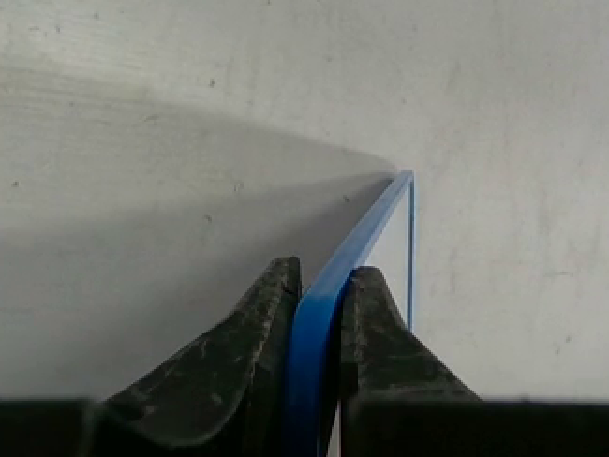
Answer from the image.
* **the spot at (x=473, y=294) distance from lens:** 445 mm
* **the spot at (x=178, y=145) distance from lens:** 293 mm
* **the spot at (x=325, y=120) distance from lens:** 344 mm
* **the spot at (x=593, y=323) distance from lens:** 565 mm
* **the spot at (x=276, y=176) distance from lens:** 329 mm
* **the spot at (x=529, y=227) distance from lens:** 483 mm
